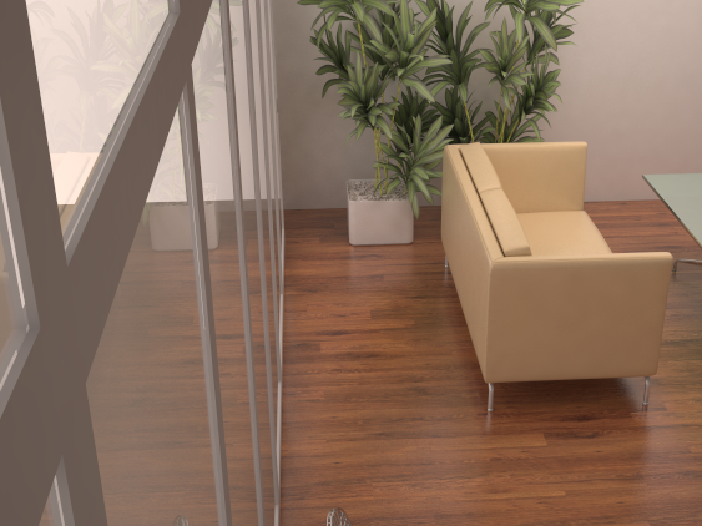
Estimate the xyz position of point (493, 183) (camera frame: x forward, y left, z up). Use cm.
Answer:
(590, -76, 42)

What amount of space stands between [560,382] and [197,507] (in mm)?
4190

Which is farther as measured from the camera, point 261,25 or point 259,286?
point 261,25

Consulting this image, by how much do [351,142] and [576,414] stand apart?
3.10 meters

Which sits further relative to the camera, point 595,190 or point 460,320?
point 595,190

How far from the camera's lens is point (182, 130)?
1.68m

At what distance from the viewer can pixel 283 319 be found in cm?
632

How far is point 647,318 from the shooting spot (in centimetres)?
518

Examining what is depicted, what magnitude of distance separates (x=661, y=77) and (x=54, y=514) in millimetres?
7435

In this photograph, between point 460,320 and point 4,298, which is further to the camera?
point 460,320

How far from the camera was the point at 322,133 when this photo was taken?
772 centimetres

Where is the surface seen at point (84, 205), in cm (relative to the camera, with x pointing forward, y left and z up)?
(93, 22, 5)

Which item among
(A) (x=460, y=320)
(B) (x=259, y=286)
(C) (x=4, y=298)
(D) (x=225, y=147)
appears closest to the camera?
(C) (x=4, y=298)

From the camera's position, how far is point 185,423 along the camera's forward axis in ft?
5.03

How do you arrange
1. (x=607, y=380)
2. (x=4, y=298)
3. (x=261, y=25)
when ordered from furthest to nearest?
(x=607, y=380) > (x=261, y=25) > (x=4, y=298)

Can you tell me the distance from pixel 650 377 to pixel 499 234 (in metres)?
1.17

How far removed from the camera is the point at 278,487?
180 inches

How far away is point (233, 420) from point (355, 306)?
13.4 ft

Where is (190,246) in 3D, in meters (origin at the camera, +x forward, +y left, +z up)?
(1.71, 0.25, 0.02)

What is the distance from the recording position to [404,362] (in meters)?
5.83

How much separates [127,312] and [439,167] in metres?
6.83

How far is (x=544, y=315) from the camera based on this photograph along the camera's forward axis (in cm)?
515

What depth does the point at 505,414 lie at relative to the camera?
533 centimetres
